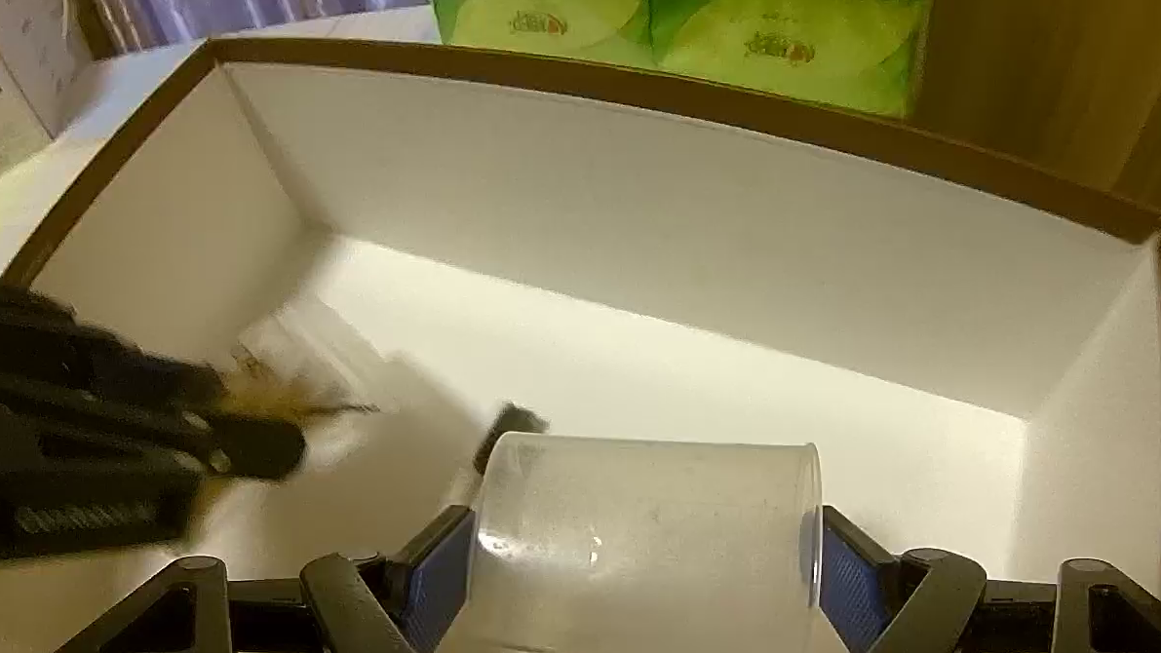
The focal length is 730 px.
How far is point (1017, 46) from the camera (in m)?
0.429
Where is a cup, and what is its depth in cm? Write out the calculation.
Position in the image: (647, 553)
Endpoints: (474, 539), (822, 565)
Span in the image = √((822 − 474)² + (565 − 539)²) = 349 px
Physical span ≈ 6.4 cm
Depth = focal length × physical span / span in the image = 730 × 6.4 / 349 = 13.4 cm
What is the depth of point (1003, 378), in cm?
23.7
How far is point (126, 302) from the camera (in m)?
0.237
